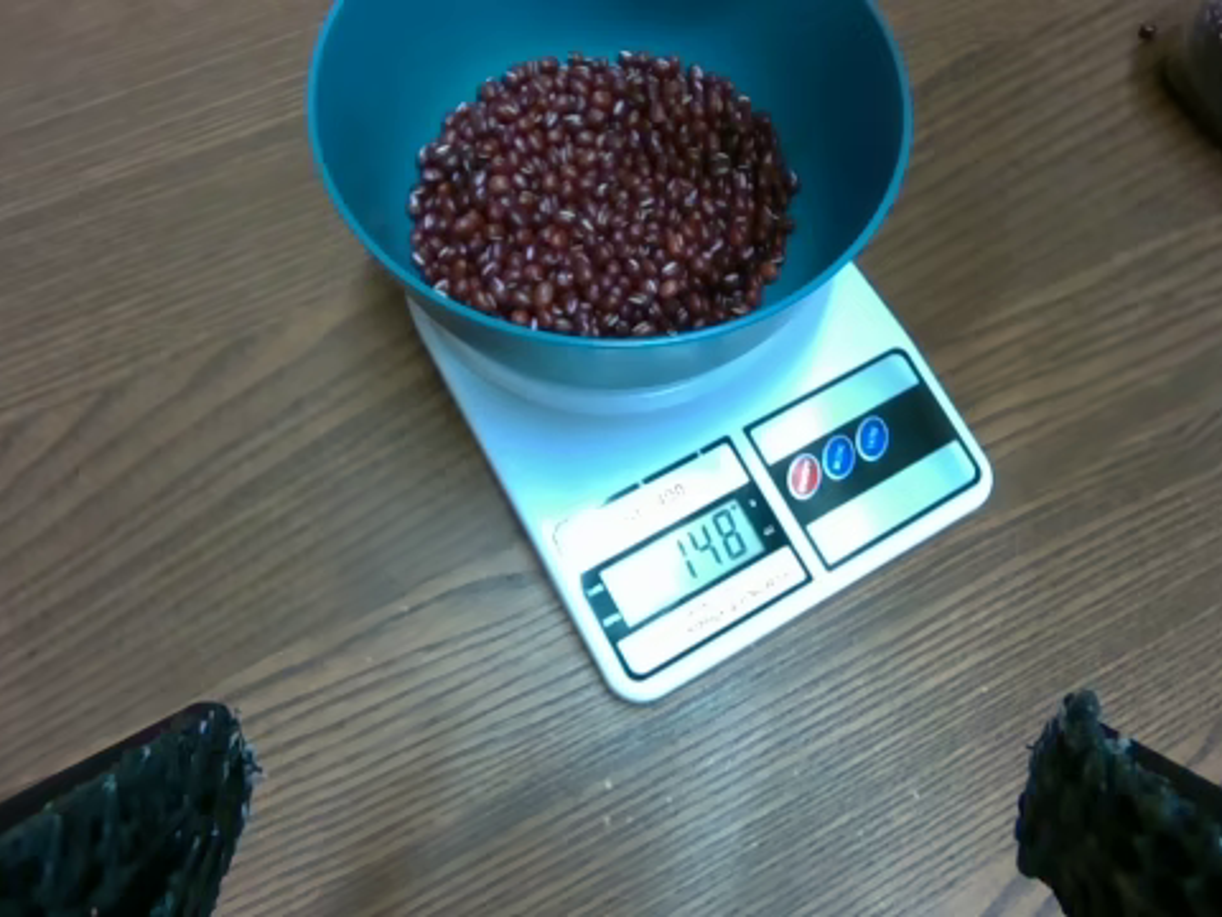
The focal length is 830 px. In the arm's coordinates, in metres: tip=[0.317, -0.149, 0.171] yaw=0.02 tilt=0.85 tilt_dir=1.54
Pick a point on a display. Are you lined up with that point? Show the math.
Display: pixel (714, 543)
Going straight down, the gripper lands at: (616, 785)
Offset right in the image ≈ 0.029 m
Offset up in the image ≈ 0.073 m
Image right, in the arm's axes = (cos(yaw), sin(yaw)) = (cos(0.02), sin(0.02)) = (1.000, 0.020)
Image up, in the arm's axes = (-sin(yaw), cos(yaw)) = (-0.020, 1.000)
Move = offset right · image right + offset up · image up = 0.029 · (1.000, 0.020) + 0.073 · (-0.020, 1.000) = (0.028, 0.074) m
Target = tip + move = (0.317, -0.149) + (0.028, 0.074) = (0.345, -0.075) m
Distance to move = √(0.028² + 0.074²) = 0.079 m
Lined up (within 0.02 m)? 0.079 ≥ 0.02, so no
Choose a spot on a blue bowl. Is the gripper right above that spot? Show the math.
Blue bowl: pixel (805, 52)
Going straight down, the gripper lands at: (616, 785)
Offset right in the image ≈ 0.054 m
Offset up in the image ≈ 0.222 m
Image right, in the arm's axes = (cos(yaw), sin(yaw)) = (cos(0.02), sin(0.02)) = (1.000, 0.020)
Image up, in the arm's axes = (-sin(yaw), cos(yaw)) = (-0.020, 1.000)
Move = offset right · image right + offset up · image up = 0.054 · (1.000, 0.020) + 0.222 · (-0.020, 1.000) = (0.050, 0.223) m
Target = tip + move = (0.317, -0.149) + (0.050, 0.223) = (0.367, 0.074) m
Distance to move = √(0.050² + 0.223²) = 0.229 m
Lined up (within 0.02 m)? 0.229 ≥ 0.02, so no
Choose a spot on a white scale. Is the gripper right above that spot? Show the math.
White scale: pixel (726, 492)
Going straight down, the gripper lands at: (616, 785)
Offset right in the image ≈ 0.034 m
Offset up in the image ≈ 0.090 m
Image right, in the arm's axes = (cos(yaw), sin(yaw)) = (cos(0.02), sin(0.02)) = (1.000, 0.020)
Image up, in the arm's axes = (-sin(yaw), cos(yaw)) = (-0.020, 1.000)
Move = offset right · image right + offset up · image up = 0.034 · (1.000, 0.020) + 0.090 · (-0.020, 1.000) = (0.032, 0.091) m
Target = tip + move = (0.317, -0.149) + (0.032, 0.091) = (0.349, -0.058) m
Distance to move = √(0.032² + 0.091²) = 0.096 m
Lined up (within 0.02 m)? 0.096 ≥ 0.02, so no
